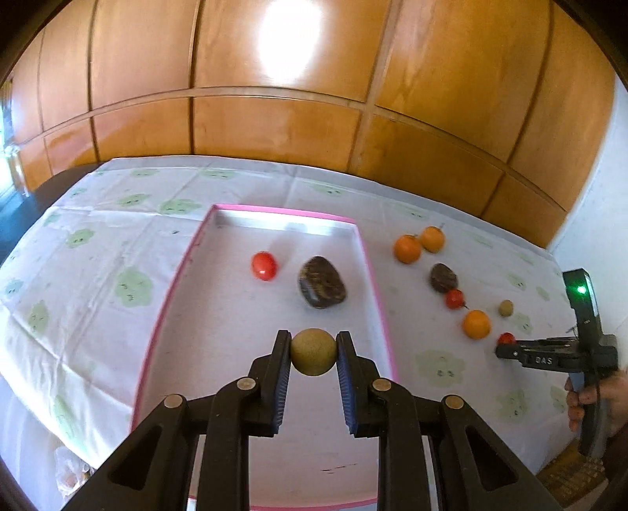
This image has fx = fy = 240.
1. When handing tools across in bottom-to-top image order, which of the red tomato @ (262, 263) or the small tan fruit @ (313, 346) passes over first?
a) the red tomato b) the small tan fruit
b
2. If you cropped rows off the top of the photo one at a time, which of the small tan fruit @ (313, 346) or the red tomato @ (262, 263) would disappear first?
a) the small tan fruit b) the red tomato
b
